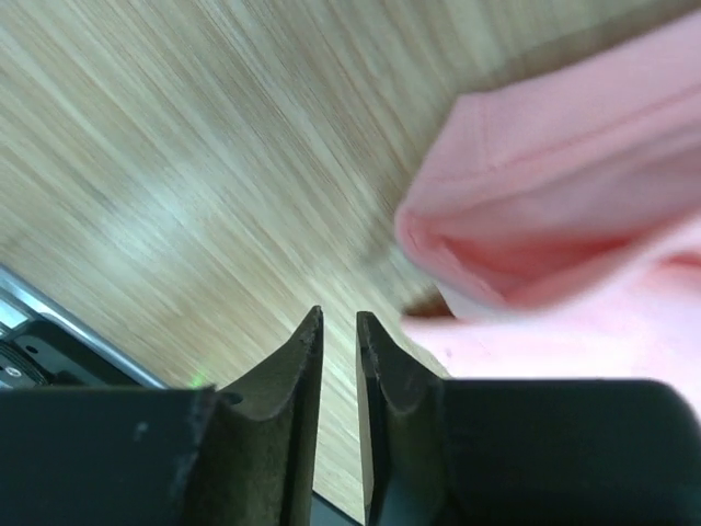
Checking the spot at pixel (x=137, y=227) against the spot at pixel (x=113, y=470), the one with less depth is the spot at pixel (x=113, y=470).
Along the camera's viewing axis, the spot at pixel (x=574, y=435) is 32 millimetres out.
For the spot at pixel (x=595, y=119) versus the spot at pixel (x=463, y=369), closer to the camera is the spot at pixel (x=595, y=119).
